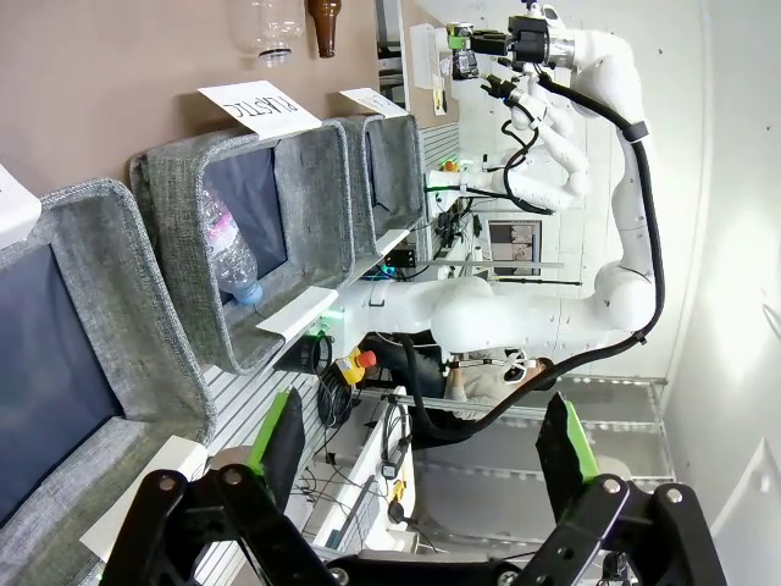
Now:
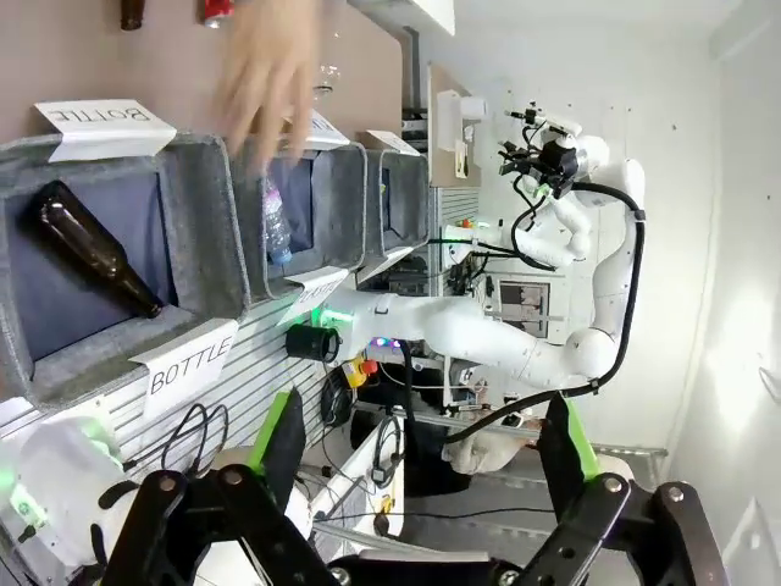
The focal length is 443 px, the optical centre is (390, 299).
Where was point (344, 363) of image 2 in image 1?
[339, 360]
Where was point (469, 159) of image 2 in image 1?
[447, 93]
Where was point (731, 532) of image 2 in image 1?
[740, 475]
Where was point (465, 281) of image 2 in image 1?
[453, 226]
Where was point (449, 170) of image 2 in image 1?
[428, 109]
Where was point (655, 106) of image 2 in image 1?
[641, 29]
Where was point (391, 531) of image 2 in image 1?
[405, 515]
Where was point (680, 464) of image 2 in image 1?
[681, 394]
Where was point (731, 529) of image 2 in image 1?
[740, 471]
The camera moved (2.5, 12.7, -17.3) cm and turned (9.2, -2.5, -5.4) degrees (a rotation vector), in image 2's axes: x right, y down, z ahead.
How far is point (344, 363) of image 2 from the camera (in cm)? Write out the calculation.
In image 1: (339, 360)
Lens distortion: small
Without the rotation = (339, 360) rotated by (-9.2, 2.5, 5.4) degrees = (348, 430)
Disparity in y = 430 − 363 = 67 px
Pixels from centre = 430 − 299 = 131 px
Depth = (focal length × move down − pixels from centre × move ahead) / disparity = (443 × 12.7 − 131 × (-17.3)) / 67 = (5626.1 − (-2266.3)) / 67 = 7892.4 / 67 = 117.8 cm
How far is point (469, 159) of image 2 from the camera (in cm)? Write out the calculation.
In image 1: (447, 93)
Lens distortion: too large to triangulate
Depth ≈ 250.3 cm
